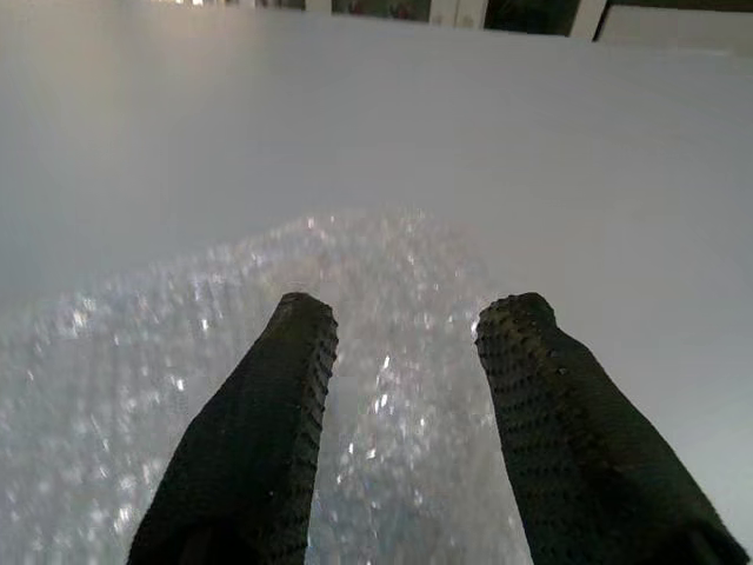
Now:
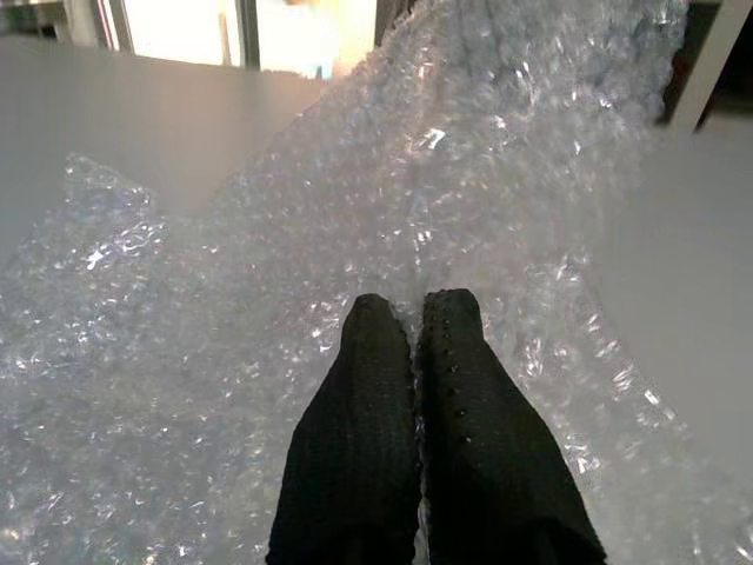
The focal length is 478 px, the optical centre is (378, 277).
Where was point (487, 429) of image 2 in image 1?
on the gripper
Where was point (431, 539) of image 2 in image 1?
on the gripper
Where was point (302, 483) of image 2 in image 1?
on the gripper
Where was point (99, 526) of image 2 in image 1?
out of view
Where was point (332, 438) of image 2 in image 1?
on the gripper
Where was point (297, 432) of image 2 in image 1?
on the gripper
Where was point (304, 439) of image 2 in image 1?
on the gripper
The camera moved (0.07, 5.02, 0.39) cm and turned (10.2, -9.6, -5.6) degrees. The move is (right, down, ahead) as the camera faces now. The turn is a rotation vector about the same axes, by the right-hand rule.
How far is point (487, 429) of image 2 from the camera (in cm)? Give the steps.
Same point in image 1: it moves with the camera, so can't triangulate
Estimated depth ≈ 6.2 cm
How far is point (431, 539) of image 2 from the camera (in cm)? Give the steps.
Same point in image 1: it moves with the camera, so can't triangulate
Estimated depth ≈ 6.8 cm
